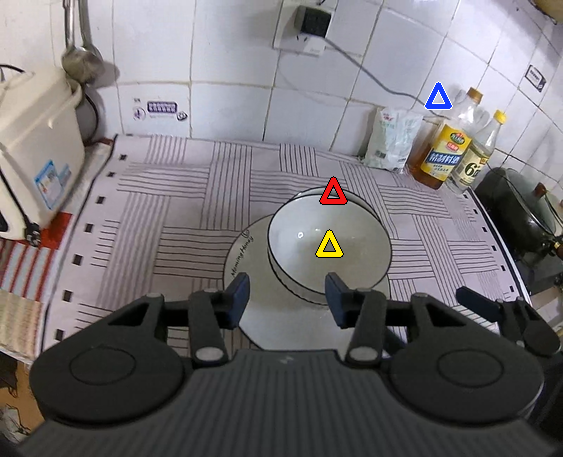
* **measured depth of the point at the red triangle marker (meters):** 0.273
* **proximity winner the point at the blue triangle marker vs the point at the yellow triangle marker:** point at the yellow triangle marker
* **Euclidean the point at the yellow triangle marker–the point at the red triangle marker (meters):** 0.055
